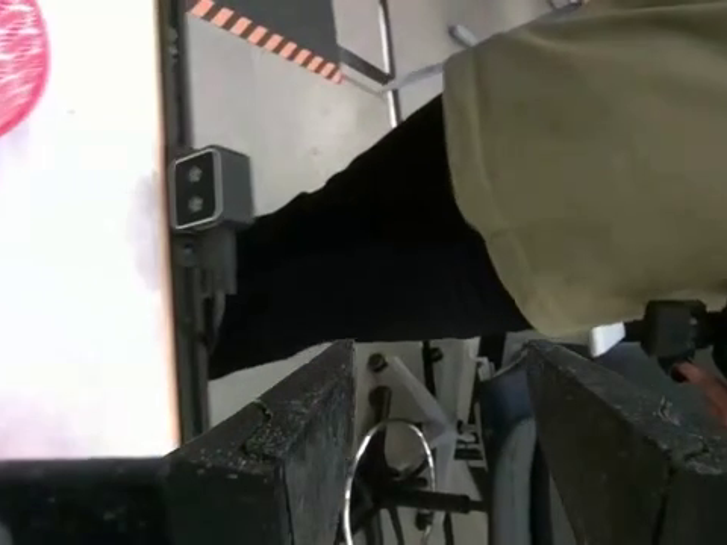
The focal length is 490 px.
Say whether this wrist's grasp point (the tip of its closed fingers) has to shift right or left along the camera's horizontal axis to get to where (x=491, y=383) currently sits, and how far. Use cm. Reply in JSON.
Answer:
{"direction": "right", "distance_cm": 34.6}

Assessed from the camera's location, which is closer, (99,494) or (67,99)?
(99,494)

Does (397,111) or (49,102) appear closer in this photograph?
(49,102)

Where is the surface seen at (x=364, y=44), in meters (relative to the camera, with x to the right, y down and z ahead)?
(0.007, -0.882, 1.905)

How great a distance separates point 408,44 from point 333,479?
89.64 inches

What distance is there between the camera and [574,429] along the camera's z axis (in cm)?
8.0

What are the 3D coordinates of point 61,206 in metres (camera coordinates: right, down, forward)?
(-0.163, -0.036, 0.276)

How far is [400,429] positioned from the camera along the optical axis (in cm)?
160.2

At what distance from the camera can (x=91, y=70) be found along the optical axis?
0.305 m

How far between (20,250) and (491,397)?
1.255m

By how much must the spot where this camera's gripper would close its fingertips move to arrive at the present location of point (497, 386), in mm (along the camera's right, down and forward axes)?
(357, 298, 1230)

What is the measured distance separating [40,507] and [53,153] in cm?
29.4

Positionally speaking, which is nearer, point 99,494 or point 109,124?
point 99,494

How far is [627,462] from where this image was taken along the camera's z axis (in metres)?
0.065

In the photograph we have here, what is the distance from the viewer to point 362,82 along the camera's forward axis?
1852mm

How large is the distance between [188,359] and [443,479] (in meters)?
1.613

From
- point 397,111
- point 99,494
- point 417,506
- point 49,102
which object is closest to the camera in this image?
point 99,494

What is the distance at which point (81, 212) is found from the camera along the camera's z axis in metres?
0.284

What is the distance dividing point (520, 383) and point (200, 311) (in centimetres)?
118.3

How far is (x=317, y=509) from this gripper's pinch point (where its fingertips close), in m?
0.046

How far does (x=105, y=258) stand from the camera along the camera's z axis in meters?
0.288

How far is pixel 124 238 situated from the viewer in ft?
0.979

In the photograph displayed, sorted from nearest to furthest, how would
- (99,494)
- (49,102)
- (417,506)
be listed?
(99,494)
(49,102)
(417,506)

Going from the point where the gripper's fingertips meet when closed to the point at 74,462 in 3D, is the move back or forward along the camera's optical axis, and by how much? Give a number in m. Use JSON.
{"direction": "back", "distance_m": 0.071}

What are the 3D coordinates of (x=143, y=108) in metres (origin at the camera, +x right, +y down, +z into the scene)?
(-0.140, -0.105, 0.324)

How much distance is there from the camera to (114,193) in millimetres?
300

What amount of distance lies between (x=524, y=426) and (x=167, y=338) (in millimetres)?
1150
